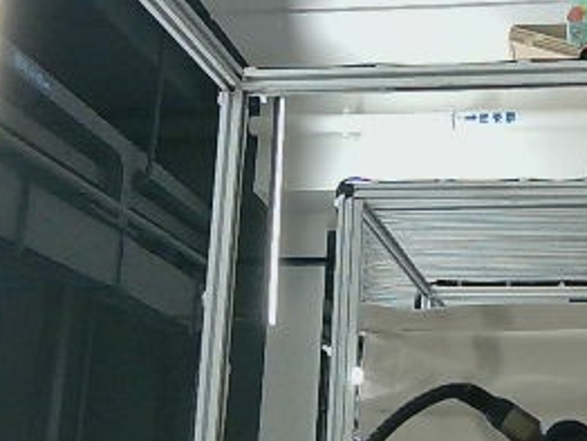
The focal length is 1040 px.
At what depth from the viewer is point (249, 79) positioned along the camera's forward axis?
151.6 centimetres

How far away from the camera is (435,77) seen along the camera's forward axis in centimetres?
146.2

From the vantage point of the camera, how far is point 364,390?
198.4cm

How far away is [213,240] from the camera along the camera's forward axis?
1.448 meters

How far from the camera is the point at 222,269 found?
144.1 cm

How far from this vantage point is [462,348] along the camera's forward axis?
1960mm

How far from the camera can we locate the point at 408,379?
6.454ft

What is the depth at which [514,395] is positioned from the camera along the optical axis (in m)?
1.909
